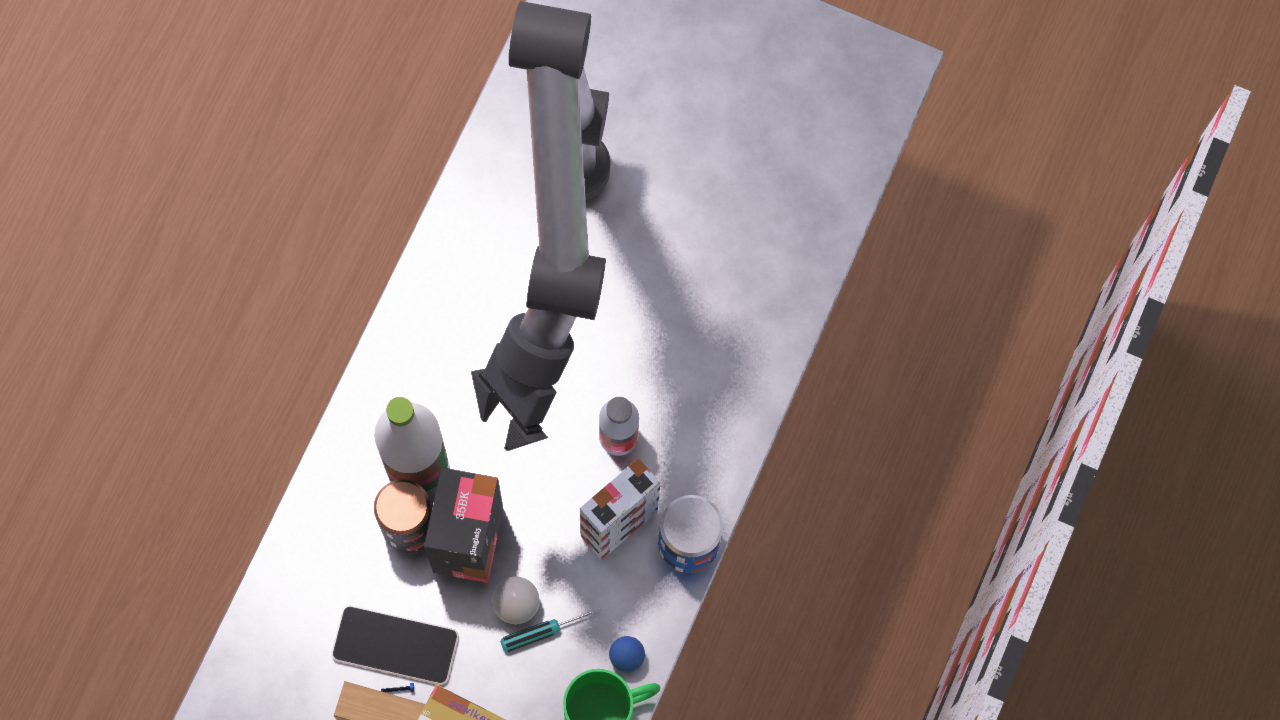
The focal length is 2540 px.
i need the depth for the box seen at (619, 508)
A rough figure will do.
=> 2.9 m.
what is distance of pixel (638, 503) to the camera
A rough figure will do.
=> 2.9 m.
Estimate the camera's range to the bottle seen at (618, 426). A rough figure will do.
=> 3.0 m.
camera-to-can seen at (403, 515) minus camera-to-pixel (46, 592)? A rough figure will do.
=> -0.7 m.
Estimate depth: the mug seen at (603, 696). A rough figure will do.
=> 3.0 m.
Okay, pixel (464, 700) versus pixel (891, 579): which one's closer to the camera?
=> Pixel (464, 700).
